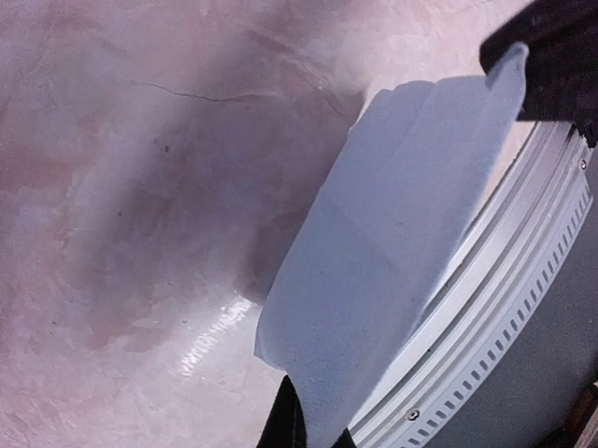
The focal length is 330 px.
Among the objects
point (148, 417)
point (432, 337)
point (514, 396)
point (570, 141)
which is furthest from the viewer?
point (514, 396)

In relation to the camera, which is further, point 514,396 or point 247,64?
point 514,396

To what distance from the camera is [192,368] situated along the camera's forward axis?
0.549 feet

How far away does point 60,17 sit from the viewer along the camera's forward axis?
0.115 metres

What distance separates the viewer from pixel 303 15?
0.152m

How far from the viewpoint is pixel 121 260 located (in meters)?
0.148

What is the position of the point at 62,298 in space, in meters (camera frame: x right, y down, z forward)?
(-0.126, 0.039, 0.141)

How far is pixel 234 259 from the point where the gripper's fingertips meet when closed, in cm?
8.5

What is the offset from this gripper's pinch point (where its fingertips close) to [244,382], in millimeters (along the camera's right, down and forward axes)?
(-34, 42, 83)

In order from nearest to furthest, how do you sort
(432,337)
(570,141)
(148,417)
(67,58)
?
(67,58), (148,417), (432,337), (570,141)

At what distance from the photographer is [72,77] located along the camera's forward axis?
0.410 ft

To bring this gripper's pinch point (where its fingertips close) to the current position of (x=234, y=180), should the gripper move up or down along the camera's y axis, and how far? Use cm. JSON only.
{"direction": "up", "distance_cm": 7.2}

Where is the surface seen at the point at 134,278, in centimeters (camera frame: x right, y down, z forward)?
(-8.4, 2.7, 15.1)

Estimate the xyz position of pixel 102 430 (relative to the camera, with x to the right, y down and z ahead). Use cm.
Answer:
(-12.7, 13.3, 15.7)

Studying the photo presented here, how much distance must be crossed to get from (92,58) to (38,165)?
60mm

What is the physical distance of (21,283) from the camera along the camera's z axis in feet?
0.434

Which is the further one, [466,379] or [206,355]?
[466,379]

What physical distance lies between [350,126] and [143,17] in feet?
0.407

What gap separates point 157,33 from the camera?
0.134 m

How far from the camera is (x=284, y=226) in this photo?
0.169 m

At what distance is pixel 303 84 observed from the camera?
159mm

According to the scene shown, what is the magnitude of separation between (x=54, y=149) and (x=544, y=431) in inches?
24.01

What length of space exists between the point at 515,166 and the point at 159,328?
26.3 cm

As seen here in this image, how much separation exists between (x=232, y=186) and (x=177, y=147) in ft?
0.107

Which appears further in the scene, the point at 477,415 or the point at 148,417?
the point at 477,415

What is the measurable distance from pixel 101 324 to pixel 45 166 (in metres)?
0.087

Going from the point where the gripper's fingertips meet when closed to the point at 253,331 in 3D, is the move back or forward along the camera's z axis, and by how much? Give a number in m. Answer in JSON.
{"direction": "forward", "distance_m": 0.079}
